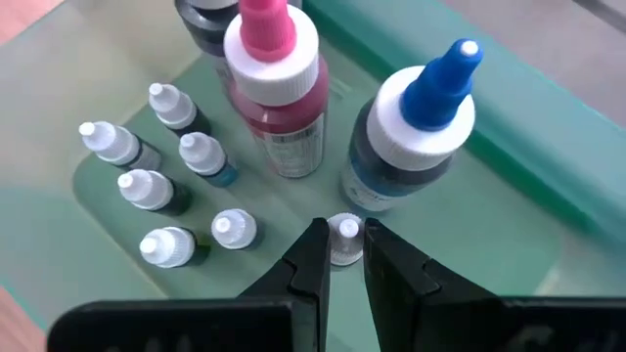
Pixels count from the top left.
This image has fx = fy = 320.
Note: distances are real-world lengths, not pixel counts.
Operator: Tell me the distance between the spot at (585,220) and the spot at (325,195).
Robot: About 13.7 cm.
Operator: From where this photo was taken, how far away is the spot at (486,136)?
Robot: About 17.0 cm.
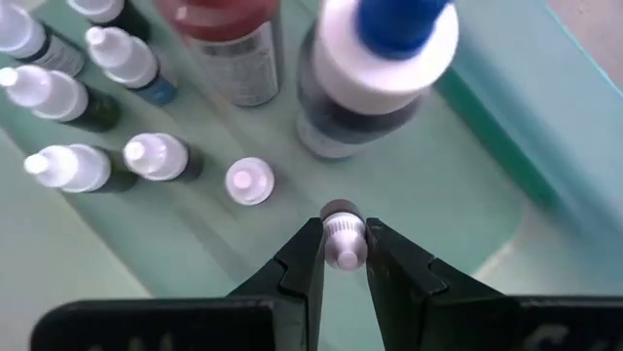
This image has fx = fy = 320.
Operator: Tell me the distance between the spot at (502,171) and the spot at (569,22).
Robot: About 9.0 cm.
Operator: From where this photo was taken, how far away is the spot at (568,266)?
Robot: About 16.1 cm.
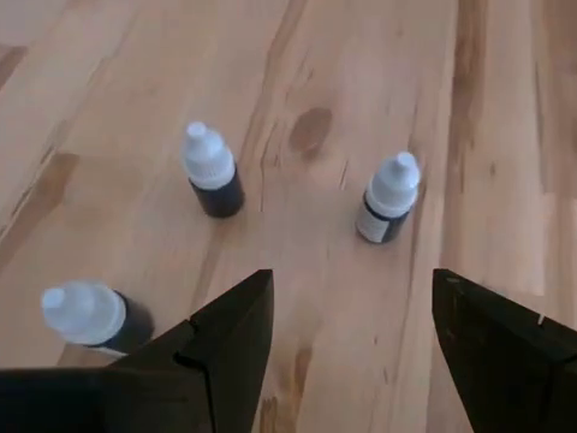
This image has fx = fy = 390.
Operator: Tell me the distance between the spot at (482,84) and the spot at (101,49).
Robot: About 20.7 cm.
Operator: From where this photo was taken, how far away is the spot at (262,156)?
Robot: About 18.9 cm.
